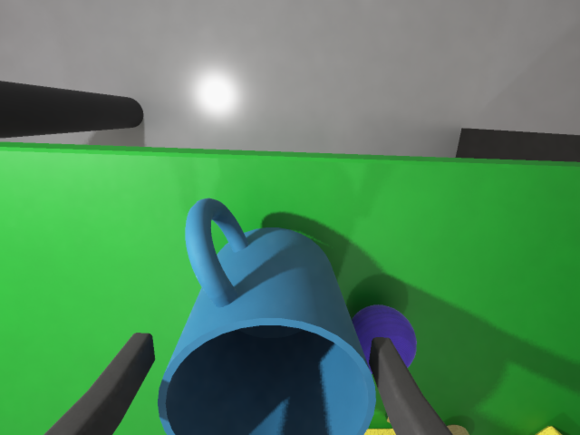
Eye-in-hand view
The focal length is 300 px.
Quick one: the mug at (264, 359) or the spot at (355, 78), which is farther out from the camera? spot at (355, 78)
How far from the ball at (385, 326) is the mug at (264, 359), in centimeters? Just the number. 7.9
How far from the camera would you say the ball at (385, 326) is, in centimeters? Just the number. 17.8
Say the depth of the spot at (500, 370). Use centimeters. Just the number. 23.6
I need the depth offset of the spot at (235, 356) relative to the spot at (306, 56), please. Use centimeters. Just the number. -71.6
